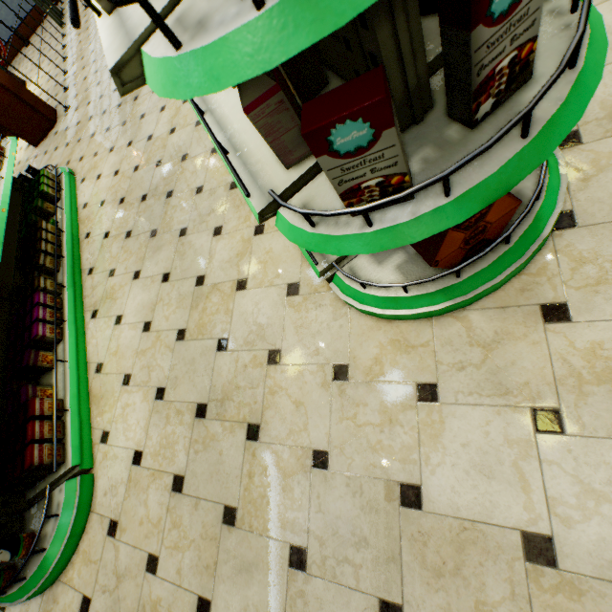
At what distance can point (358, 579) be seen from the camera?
130 cm

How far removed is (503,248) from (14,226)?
5.20 meters

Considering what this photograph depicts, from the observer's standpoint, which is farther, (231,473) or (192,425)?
(192,425)

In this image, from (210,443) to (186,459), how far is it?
210 millimetres

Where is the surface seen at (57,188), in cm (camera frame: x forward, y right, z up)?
(413, -335, 158)

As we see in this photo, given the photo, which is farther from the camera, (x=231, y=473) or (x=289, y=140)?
(x=231, y=473)

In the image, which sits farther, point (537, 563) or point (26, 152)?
point (26, 152)

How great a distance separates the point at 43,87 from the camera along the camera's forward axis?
25.1 ft

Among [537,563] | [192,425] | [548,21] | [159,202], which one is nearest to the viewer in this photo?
[548,21]

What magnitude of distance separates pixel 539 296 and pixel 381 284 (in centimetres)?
67

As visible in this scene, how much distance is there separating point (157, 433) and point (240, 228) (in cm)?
160

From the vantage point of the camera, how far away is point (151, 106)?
4023 mm

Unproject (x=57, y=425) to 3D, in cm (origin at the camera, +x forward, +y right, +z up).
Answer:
(235, -191, -91)

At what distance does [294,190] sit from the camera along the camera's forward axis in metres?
1.23

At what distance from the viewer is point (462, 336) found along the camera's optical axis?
55.9 inches

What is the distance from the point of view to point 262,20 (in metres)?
0.47

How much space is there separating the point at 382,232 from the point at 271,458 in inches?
52.9

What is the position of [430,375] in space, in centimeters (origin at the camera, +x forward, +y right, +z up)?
(143, 58, -32)

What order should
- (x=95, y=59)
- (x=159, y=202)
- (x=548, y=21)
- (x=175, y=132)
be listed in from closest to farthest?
(x=548, y=21)
(x=159, y=202)
(x=175, y=132)
(x=95, y=59)

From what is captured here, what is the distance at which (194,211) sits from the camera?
9.09 ft

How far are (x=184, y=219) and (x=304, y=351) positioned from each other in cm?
185

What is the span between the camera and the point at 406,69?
0.85 m

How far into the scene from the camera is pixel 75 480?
2.18 meters
